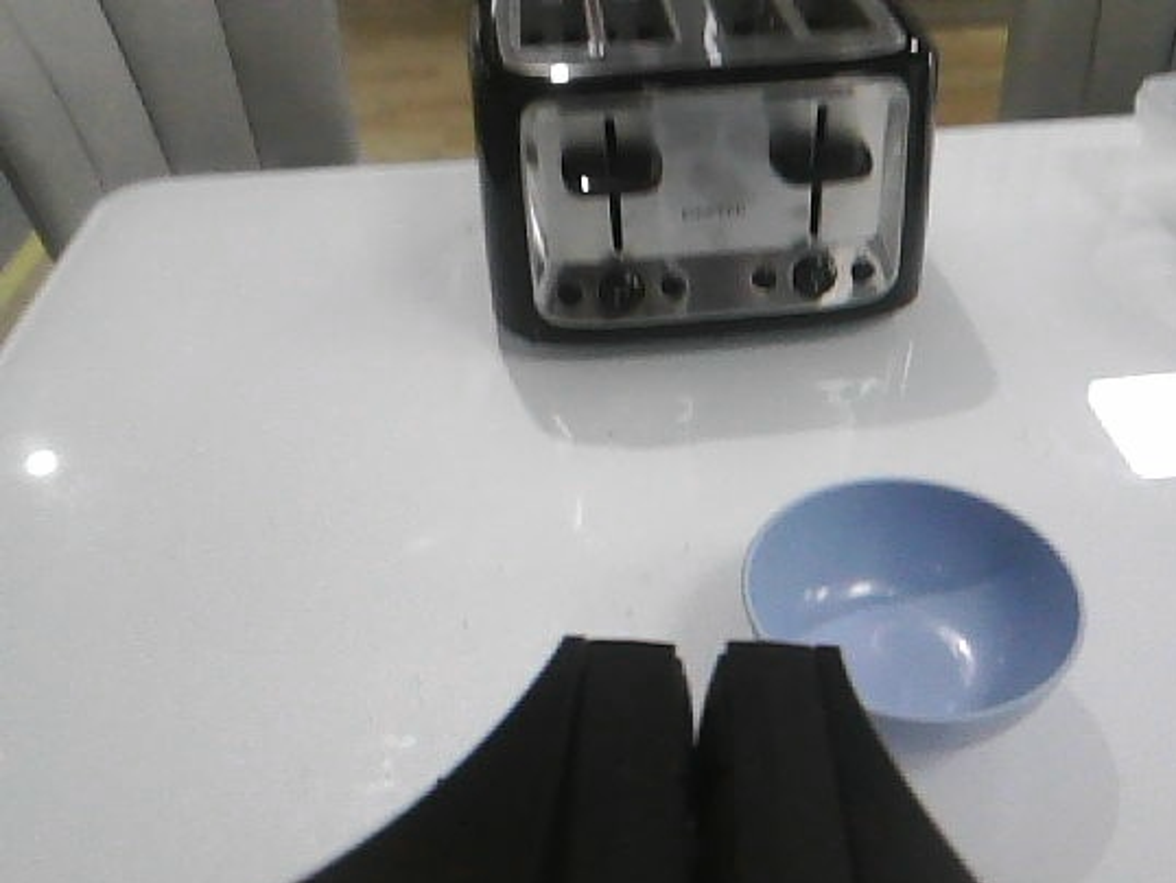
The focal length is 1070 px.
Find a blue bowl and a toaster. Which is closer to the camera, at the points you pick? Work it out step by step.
Blue bowl: at (949, 610), depth ≈ 48.1 cm
Toaster: at (702, 162), depth ≈ 58.9 cm
Comparison: 48.1 < 58.9
Closer to the camera: blue bowl
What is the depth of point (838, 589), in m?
0.487
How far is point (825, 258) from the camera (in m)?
0.629
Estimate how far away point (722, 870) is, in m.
0.081
